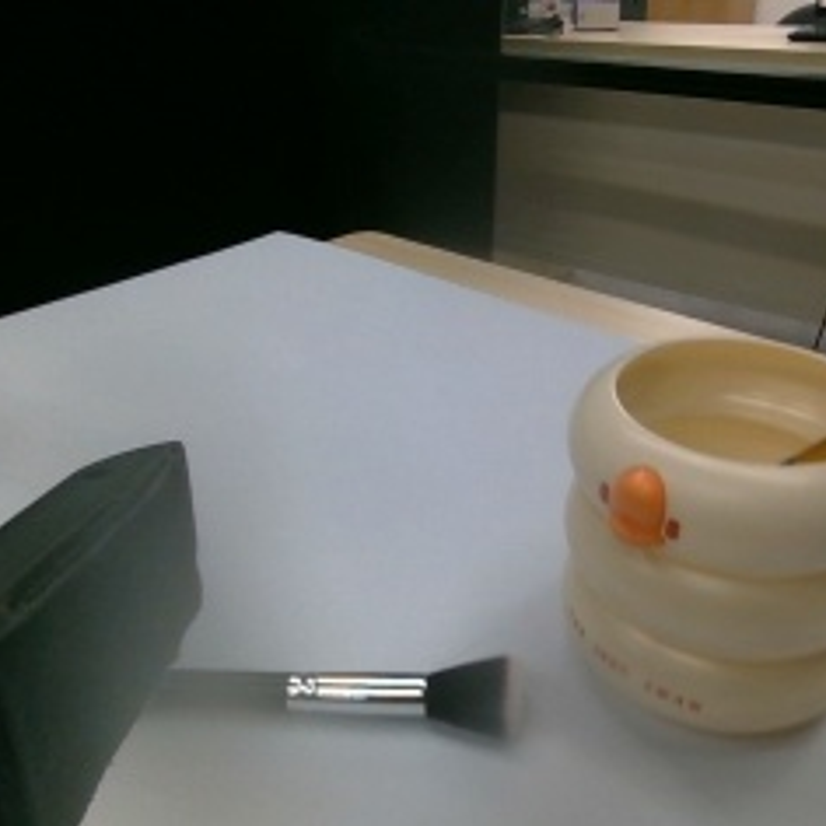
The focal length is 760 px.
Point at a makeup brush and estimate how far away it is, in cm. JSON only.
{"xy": [463, 694], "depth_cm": 23.8}
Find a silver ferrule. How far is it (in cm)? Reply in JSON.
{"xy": [320, 691], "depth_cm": 24.6}
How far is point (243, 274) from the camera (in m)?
0.607
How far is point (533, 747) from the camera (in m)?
0.236
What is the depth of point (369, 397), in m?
0.431
